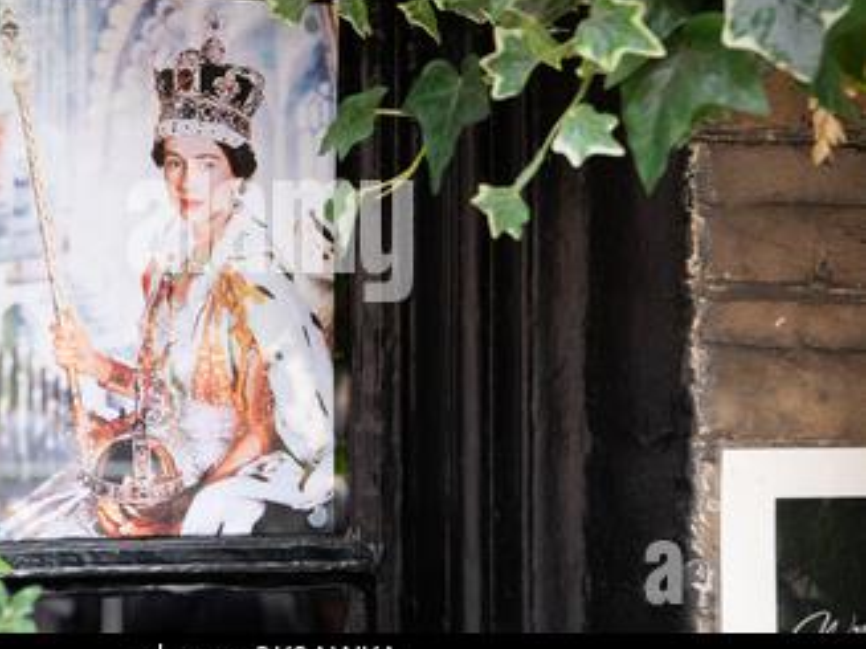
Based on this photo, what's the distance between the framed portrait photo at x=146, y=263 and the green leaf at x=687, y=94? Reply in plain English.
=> It's about 1.8ft.
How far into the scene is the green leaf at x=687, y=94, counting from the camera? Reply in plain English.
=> Its depth is about 4.6ft.
